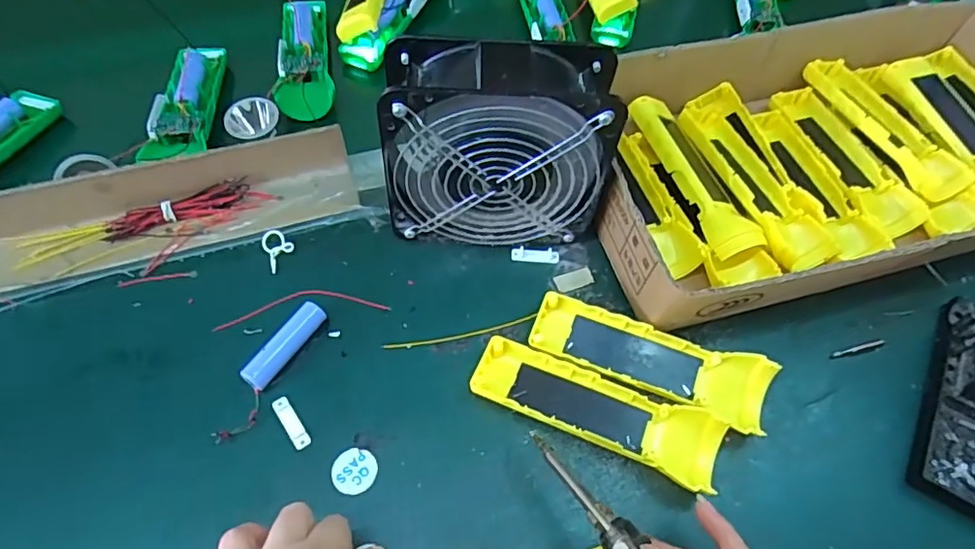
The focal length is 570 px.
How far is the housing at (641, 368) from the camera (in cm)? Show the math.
Edges: (533, 322), (764, 400)
Actual span ≈ 16.8 cm
Span in the image = sqrt((764 - 533)^2 + (400 - 322)^2) = 244 px
Depth = focal length * actual span / span in the image = 570 * 16.8 / 244 = 39.2 cm
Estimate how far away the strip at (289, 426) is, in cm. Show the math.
Edges: (277, 399), (305, 448)
Actual span ≈ 3.6 cm
Span in the image = sqrt((305 - 277)^2 + (448 - 399)^2) = 56 px
Depth = focal length * actual span / span in the image = 570 * 3.6 / 56 = 36.6 cm
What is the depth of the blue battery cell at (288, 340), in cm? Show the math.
Edges: (320, 307), (248, 384)
Actual span ≈ 7.2 cm
Span in the image = sqrt((320 - 248)^2 + (384 - 307)^2) = 105 px
Depth = focal length * actual span / span in the image = 570 * 7.2 / 105 = 39.1 cm
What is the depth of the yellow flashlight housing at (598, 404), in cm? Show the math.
Edges: (482, 353), (715, 458)
Actual span ≈ 16.9 cm
Span in the image = sqrt((715 - 482)^2 + (458 - 353)^2) = 256 px
Depth = focal length * actual span / span in the image = 570 * 16.9 / 256 = 37.6 cm
